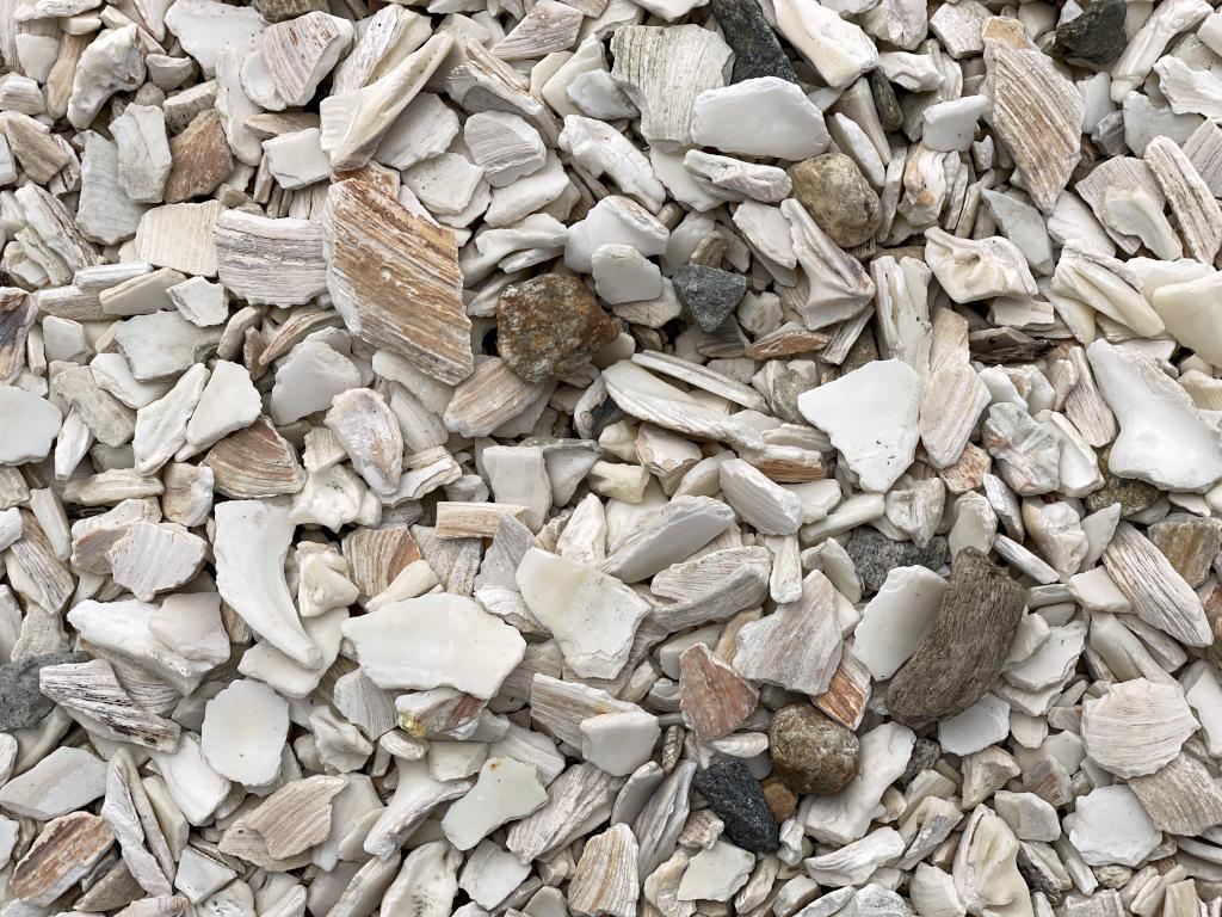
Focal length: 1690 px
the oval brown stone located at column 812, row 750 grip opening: 1.8 cm
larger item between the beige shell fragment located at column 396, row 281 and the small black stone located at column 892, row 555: the beige shell fragment
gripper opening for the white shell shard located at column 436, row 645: 1.6 cm
